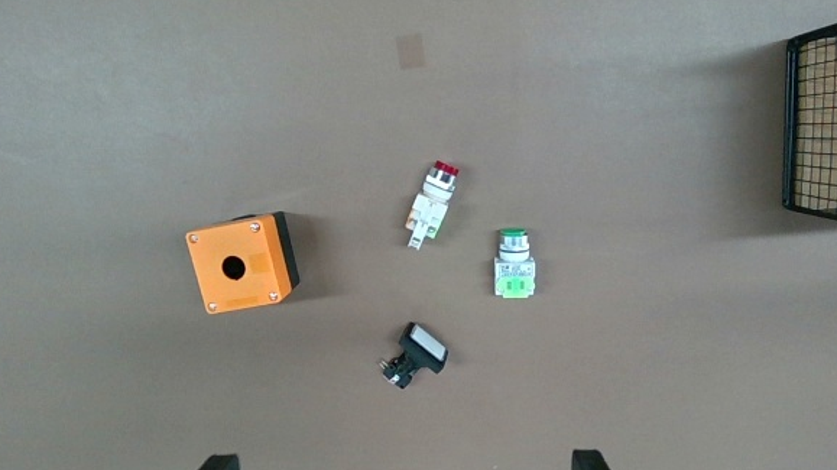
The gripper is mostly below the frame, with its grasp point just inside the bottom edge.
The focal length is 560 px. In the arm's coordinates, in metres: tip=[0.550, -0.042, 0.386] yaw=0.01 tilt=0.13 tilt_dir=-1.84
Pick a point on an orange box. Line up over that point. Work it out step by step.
Orange box: at (243, 258)
Where the gripper would land: (449, 229)
Offset right in the picture: about -0.181 m
Offset up in the picture: about -0.011 m
Picture right, in the arm's axes = (cos(yaw), sin(yaw)) = (cos(0.01), sin(0.01)) = (1.000, 0.010)
Picture up, in the arm's axes = (-sin(yaw), cos(yaw)) = (-0.010, 1.000)
Move = offset right * picture right + offset up * picture up = -0.181 * (1.000, 0.010) + (-0.011) * (-0.010, 1.000) = (-0.181, -0.013) m
Goal = tip + move = (0.550, -0.042) + (-0.181, -0.013) = (0.369, -0.055) m
Distance to move = sqrt((-0.181)^2 + (-0.013)^2) = 0.181 m
Lined up to begin with (within 0.02 m)? 0.181 >= 0.02, so no
